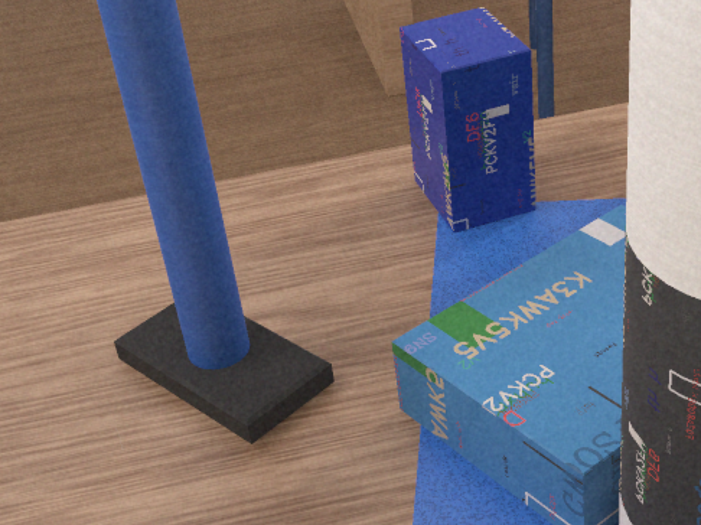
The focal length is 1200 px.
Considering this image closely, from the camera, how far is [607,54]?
7.784 ft

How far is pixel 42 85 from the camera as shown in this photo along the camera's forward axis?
2.545 meters

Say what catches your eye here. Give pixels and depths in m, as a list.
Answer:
- box (470, 117): 0.617 m

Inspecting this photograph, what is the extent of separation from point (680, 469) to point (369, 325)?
0.789 ft

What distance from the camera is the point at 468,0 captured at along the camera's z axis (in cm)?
265.6

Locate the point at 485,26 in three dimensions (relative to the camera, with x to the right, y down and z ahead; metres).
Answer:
(0.071, -0.124, 0.633)

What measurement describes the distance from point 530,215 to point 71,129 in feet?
6.046

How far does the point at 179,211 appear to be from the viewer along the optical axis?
509 mm

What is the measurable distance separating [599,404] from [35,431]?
26.2 centimetres

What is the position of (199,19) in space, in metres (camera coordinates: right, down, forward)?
(-0.340, -0.549, 2.736)

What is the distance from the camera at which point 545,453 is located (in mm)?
457

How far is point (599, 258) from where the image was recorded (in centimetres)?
55.0

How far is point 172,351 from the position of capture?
0.575m

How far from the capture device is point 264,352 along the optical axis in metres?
0.566

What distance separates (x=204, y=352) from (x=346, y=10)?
7.265 ft
